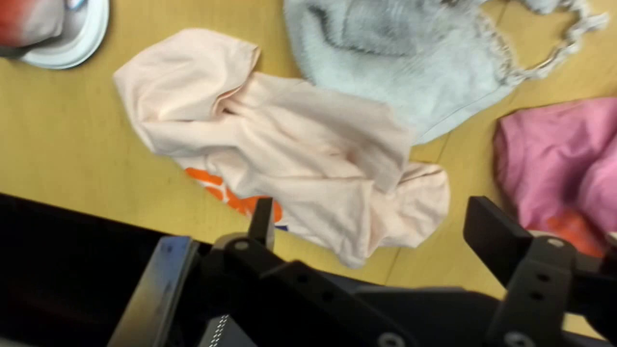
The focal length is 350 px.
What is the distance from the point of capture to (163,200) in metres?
0.461

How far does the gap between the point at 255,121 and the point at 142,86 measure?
113mm

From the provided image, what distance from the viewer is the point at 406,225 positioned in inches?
14.99

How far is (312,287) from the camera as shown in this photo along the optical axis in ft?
0.287

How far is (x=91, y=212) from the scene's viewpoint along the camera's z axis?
496mm

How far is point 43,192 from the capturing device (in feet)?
1.618

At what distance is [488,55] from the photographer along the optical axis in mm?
304

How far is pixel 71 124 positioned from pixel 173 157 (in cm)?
14.4

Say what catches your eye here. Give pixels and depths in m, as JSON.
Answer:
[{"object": "crumpled peach cloth", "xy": [270, 135], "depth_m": 0.356}]

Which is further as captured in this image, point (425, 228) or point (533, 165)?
point (425, 228)

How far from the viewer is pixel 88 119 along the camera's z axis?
0.416 meters

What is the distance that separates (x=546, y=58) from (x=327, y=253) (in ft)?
1.018

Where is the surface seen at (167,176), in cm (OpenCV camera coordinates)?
(-17.4, 0.2, 43.8)

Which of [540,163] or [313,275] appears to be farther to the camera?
[540,163]

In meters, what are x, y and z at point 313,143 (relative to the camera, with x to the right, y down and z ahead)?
(0.005, -0.032, 0.361)

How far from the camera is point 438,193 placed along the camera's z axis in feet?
1.227

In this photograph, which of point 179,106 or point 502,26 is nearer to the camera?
point 502,26

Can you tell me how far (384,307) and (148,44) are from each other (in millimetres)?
363
